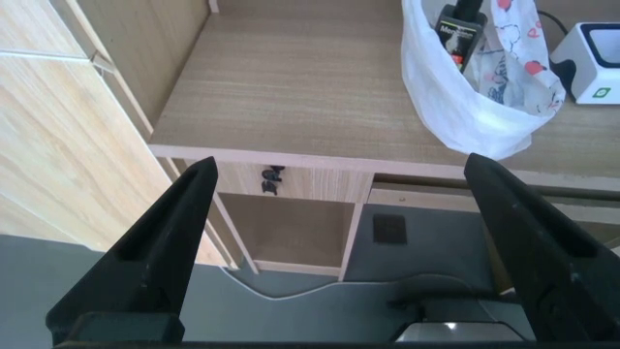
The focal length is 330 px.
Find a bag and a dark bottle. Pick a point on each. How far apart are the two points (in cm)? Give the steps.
Bag: at (485, 121), depth ≈ 34.7 cm
Dark bottle: at (461, 22), depth ≈ 41.9 cm
Offset across the image ≈ 14.4 cm
Depth offset = 41.9 - 34.7 = 7.2 cm
Total distance = √(offset across the image² + depth offset²) = √(14.4² + 7.2²) = 16.1 cm
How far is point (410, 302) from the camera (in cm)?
99.2
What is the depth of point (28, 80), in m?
0.400
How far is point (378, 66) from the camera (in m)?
0.519
